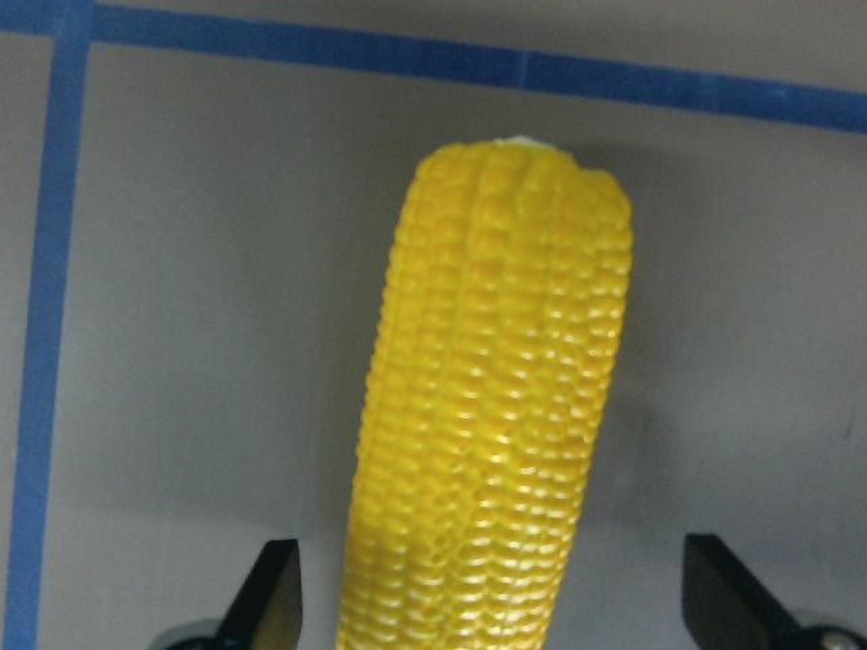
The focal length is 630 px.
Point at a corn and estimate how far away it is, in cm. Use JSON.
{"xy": [504, 297], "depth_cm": 11.8}
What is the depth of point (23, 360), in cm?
16.8
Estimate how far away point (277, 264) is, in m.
0.163
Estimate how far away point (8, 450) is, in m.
0.170
